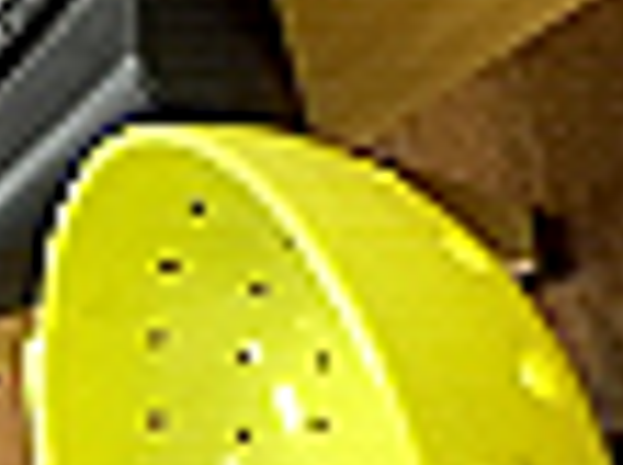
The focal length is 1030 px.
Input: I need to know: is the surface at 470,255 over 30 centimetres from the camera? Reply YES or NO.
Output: NO
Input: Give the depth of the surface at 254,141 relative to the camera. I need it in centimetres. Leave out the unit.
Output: 17.9
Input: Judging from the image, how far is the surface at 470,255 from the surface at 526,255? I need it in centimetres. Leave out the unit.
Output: 95.9
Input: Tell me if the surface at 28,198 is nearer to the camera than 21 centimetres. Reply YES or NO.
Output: NO
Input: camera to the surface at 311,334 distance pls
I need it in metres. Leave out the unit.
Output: 0.227
